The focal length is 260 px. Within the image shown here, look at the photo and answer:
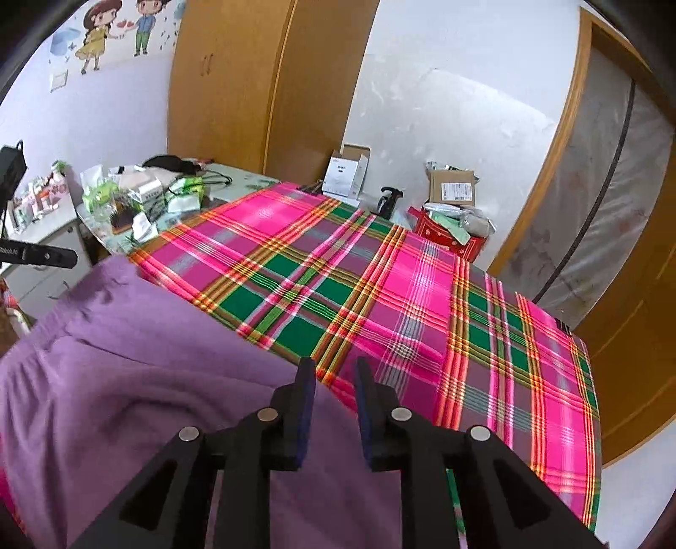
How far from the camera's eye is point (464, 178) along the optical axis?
893mm

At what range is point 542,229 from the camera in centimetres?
107.2

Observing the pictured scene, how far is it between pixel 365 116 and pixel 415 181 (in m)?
0.422

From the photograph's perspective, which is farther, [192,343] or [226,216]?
[226,216]

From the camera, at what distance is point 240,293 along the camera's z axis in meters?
0.274

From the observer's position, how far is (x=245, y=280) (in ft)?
0.950

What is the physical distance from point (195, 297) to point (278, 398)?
21.3 cm

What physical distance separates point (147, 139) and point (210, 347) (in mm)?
1501

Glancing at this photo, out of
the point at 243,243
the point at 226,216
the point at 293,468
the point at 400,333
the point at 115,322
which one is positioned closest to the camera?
the point at 293,468

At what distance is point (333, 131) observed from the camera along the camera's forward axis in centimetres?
108.1

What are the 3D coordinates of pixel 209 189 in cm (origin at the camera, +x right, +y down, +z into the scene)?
(-40.2, -34.5, 71.2)

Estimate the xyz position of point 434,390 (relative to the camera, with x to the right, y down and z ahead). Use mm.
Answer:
(99, 93, 234)

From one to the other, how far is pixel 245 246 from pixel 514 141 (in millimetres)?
1156

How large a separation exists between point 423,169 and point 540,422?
1162 mm

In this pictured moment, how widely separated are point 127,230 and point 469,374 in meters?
0.781

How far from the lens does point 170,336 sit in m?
0.190

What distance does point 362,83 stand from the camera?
95.5cm

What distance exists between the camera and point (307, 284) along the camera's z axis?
0.305m

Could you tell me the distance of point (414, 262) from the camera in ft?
1.280

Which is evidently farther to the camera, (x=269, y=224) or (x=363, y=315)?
(x=269, y=224)

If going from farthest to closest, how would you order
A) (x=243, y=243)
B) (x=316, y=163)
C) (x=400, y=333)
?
(x=316, y=163) > (x=243, y=243) > (x=400, y=333)

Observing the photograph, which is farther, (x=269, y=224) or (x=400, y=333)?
(x=269, y=224)

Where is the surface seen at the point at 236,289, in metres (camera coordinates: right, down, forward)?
(-0.111, -0.009, 0.277)
